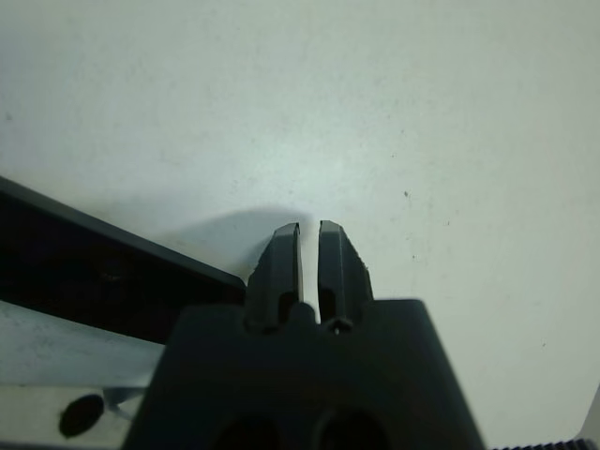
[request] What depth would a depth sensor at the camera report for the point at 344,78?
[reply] 11.3 cm
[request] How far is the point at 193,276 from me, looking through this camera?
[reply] 10.0 cm
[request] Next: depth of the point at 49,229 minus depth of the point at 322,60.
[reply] -2.9 cm
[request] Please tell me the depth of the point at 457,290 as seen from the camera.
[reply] 18.8 cm
